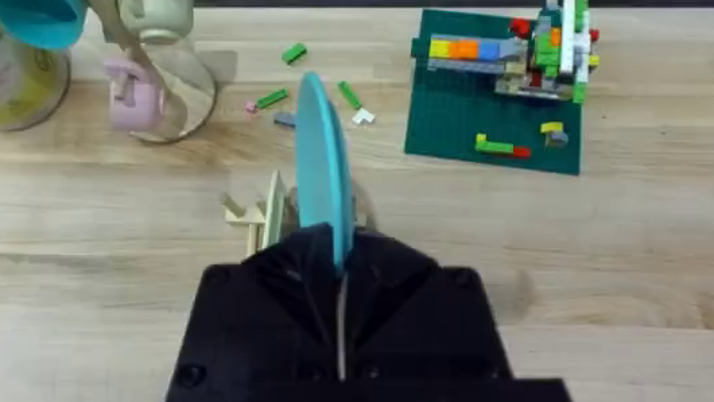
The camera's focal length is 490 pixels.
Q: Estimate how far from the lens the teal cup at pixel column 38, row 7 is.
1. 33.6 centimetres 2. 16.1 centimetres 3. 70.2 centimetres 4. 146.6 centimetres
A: 1
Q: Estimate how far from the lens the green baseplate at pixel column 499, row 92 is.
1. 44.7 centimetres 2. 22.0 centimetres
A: 1
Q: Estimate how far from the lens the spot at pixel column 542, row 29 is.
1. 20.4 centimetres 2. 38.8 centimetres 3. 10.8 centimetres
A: 2
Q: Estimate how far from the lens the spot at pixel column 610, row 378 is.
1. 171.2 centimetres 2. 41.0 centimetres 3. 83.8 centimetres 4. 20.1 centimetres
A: 2
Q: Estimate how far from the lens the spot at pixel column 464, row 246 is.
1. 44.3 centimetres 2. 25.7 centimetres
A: 1
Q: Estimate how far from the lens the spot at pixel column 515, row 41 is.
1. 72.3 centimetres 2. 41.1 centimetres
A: 2
